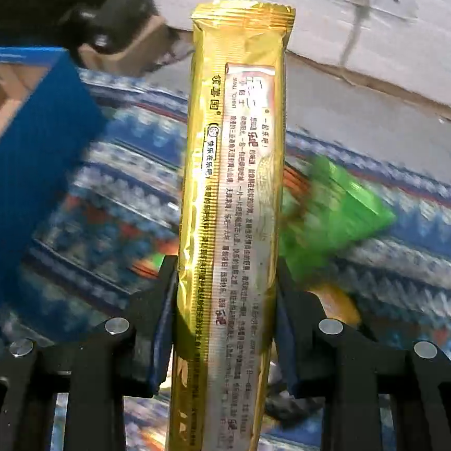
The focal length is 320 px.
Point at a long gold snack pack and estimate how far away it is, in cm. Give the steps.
Pixel: (235, 183)
Edge pixels: (180, 248), (276, 255)
Size in the image = sqrt((276 - 180)**2 + (255 - 248)**2) = 96 px
Actual size ~ 2.9 cm
Distance = focal length * actual size / size in the image = 320 * 2.9 / 96 = 9.7 cm
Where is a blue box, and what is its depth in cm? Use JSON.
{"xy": [8, 183], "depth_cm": 24.5}
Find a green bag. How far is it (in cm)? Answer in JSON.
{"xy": [337, 209], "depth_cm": 23.3}
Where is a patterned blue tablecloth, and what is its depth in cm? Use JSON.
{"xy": [446, 245], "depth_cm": 26.1}
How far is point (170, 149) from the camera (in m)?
0.326
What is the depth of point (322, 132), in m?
0.772
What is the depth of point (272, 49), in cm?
10.3
